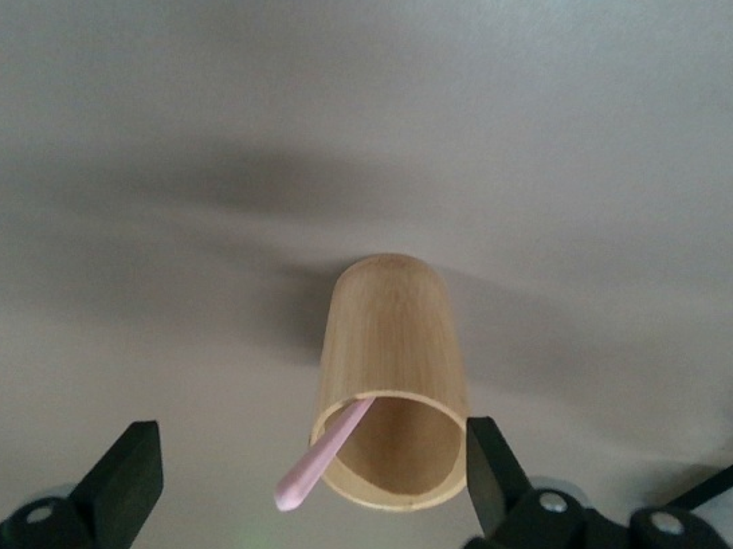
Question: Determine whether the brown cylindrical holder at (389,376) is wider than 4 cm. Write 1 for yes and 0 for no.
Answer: 1

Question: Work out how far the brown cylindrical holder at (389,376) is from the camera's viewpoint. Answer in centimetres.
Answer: Approx. 23.5 cm.

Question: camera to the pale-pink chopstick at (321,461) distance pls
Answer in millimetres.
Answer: Approx. 170 mm.

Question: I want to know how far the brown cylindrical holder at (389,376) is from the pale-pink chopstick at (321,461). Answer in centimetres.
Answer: Approx. 7.1 cm.

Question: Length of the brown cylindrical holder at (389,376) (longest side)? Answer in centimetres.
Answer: Approx. 14.6 cm.

